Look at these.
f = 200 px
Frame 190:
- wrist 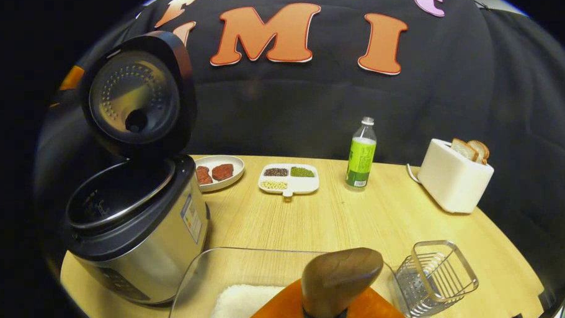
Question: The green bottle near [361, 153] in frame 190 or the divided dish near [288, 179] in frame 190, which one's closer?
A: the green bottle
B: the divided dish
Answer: A

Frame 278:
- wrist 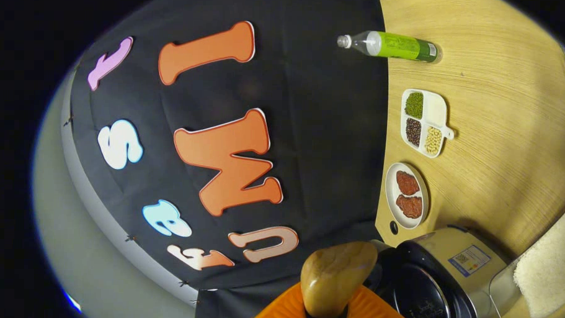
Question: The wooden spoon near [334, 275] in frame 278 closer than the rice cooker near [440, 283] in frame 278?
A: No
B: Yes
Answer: B

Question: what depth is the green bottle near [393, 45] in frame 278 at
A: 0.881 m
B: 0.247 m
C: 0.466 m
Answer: B

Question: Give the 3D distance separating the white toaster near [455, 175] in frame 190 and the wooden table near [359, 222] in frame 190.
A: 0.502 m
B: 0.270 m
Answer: B

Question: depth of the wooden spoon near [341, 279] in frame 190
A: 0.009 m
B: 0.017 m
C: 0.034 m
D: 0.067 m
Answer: D

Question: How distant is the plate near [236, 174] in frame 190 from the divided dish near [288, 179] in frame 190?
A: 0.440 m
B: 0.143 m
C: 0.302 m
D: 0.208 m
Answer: B

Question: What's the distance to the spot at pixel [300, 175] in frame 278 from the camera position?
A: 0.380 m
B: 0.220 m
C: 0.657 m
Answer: C

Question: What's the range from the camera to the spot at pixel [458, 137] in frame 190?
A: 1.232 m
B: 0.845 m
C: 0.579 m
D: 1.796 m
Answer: C

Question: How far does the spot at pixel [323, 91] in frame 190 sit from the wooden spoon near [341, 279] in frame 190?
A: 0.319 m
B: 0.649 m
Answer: B

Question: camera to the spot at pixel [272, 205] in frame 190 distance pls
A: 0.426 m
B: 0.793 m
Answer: A

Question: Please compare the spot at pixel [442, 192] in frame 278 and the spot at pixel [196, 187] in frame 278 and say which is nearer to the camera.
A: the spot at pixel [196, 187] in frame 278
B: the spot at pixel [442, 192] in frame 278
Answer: B

